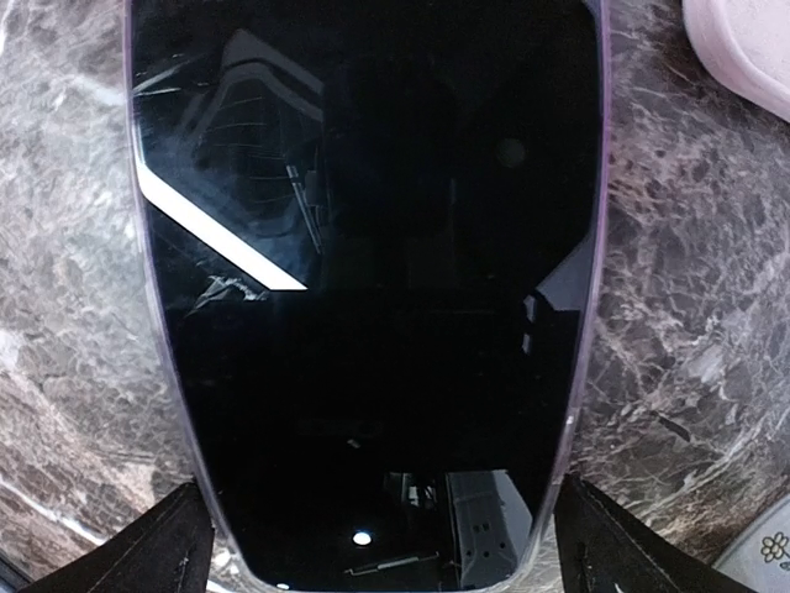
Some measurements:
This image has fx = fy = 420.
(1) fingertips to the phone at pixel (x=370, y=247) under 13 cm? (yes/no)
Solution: Yes
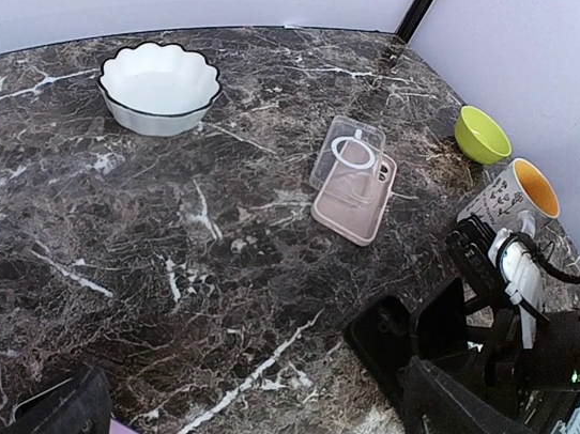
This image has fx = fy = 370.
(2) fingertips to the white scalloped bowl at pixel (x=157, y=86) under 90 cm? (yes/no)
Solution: Yes
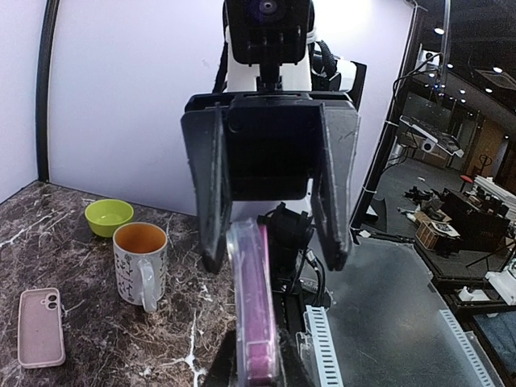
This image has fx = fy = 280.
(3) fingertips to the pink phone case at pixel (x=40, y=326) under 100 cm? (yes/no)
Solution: Yes
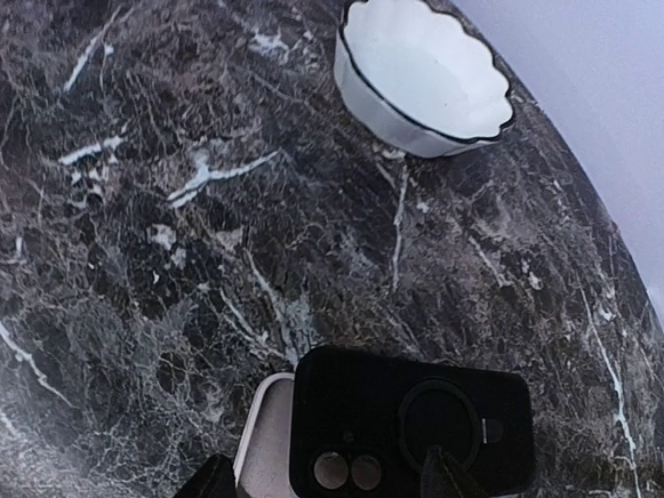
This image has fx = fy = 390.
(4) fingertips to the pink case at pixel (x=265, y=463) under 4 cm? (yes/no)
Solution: No
